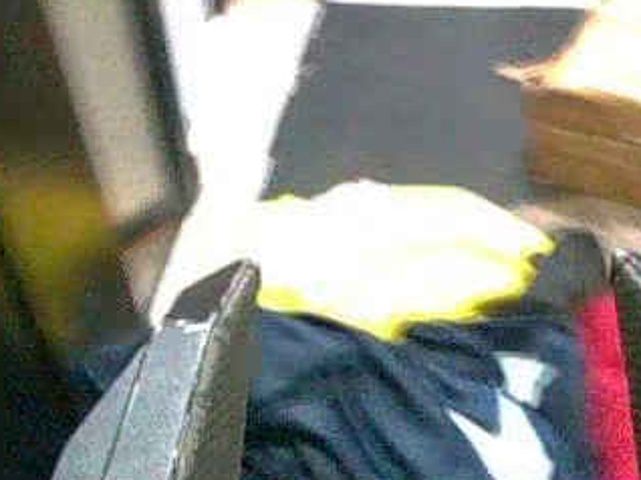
The estimated length of the yellow garment at x=377, y=259 is one hundred sixty-three millimetres.
The camera's distance to the yellow garment at x=377, y=259 comes out to four hundred seventy-four millimetres.
